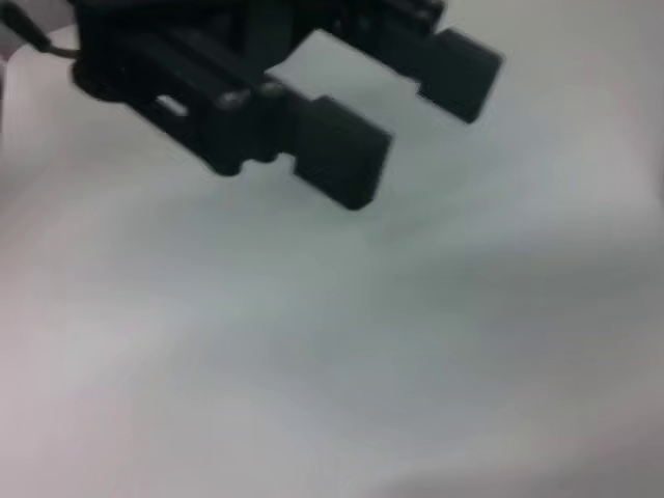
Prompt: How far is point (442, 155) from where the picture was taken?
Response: 12.3 inches

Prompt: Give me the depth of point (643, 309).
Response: 9.5 inches

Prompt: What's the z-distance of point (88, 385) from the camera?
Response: 11.1 inches

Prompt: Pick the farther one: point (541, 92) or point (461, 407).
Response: point (541, 92)

